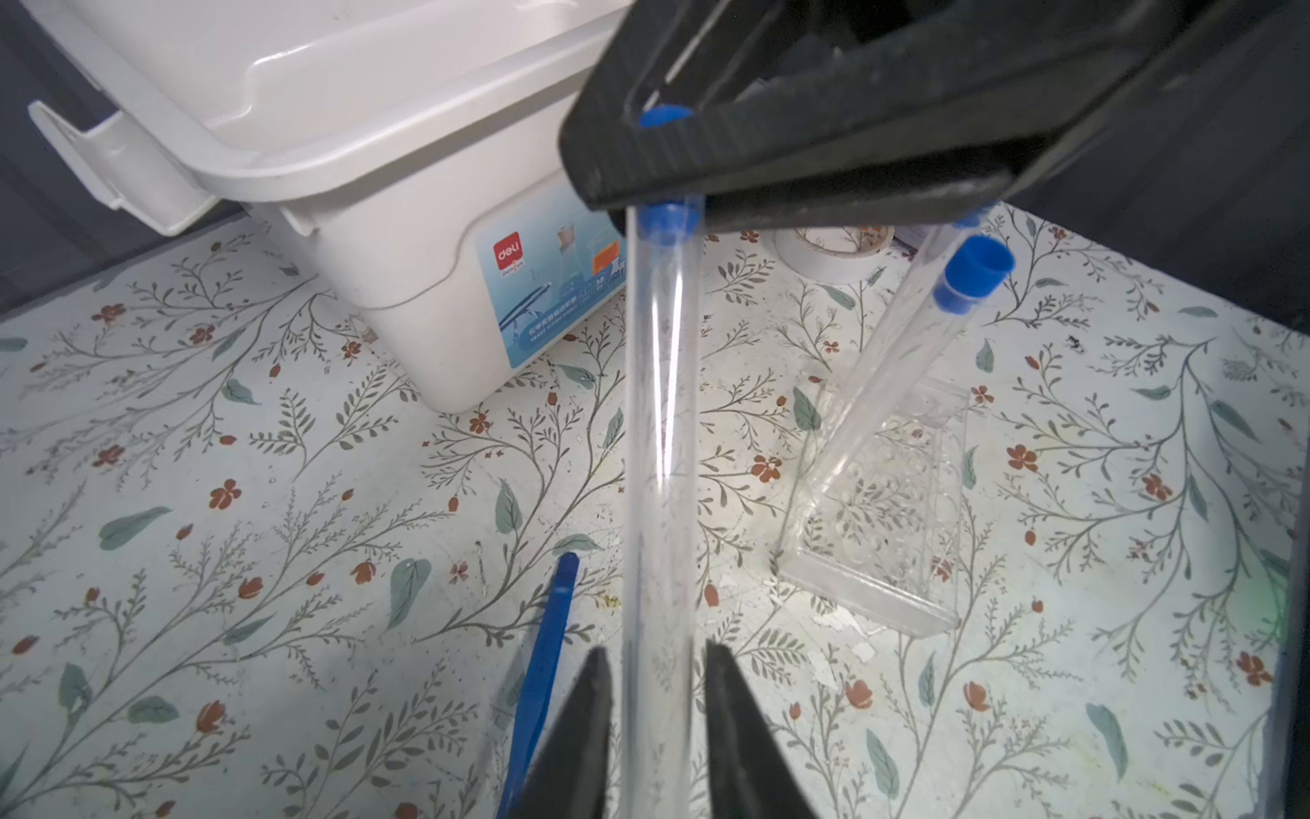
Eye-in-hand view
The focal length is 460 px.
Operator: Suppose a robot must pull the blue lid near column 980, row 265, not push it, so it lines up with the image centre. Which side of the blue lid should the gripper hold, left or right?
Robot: left
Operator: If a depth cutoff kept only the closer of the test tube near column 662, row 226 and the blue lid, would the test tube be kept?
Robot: yes
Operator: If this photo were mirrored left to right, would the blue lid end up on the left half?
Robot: yes
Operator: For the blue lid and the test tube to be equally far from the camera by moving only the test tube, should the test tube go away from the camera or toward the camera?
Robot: away from the camera
